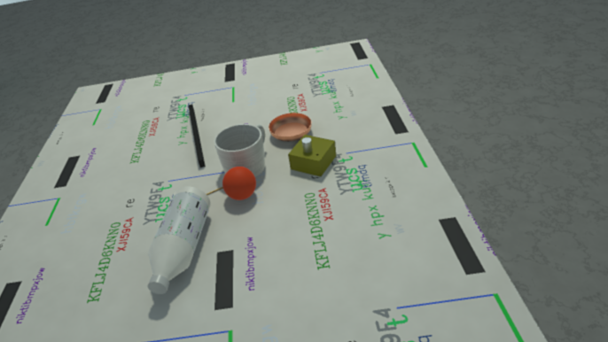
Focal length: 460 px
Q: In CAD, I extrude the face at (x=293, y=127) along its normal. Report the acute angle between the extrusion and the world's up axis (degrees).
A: 1
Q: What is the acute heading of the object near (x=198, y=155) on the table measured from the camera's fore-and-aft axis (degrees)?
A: 12
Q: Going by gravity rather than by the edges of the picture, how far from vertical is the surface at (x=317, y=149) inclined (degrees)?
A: 90
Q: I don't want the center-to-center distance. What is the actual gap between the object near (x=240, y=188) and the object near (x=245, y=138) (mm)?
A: 9
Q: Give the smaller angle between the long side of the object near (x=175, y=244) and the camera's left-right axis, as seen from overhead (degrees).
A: 85
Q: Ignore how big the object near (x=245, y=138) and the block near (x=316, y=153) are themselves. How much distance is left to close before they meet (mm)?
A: 51
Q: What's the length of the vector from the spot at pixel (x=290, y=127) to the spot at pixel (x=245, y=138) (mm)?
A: 129
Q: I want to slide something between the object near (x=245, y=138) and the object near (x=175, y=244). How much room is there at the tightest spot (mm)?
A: 94
